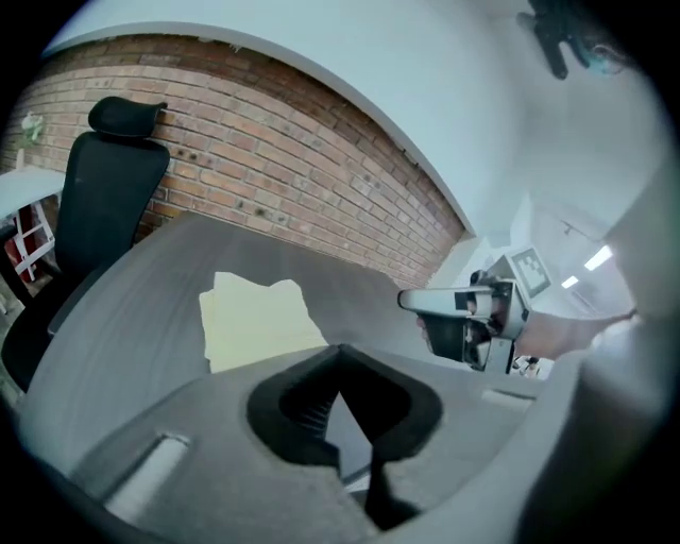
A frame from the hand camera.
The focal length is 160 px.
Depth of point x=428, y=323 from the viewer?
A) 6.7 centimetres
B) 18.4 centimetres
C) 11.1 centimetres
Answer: B
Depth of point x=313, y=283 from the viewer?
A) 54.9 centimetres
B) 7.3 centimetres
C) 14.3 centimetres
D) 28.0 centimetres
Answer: A
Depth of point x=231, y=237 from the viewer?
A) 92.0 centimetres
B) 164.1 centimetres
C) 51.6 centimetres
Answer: C
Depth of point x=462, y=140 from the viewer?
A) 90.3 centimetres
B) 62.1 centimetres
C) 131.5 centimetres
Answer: B
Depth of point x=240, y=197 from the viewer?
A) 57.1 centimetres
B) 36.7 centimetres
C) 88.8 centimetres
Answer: A
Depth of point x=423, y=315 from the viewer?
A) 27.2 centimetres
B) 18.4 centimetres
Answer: B
